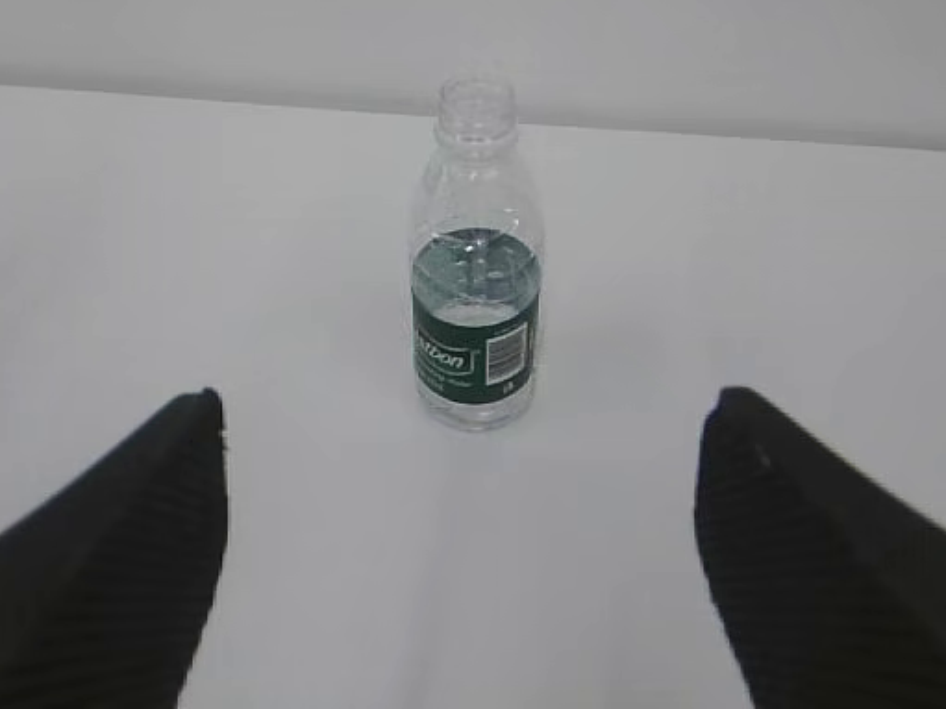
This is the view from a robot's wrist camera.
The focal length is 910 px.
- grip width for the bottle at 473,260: 2.2 inches.
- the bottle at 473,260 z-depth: 14.5 inches.
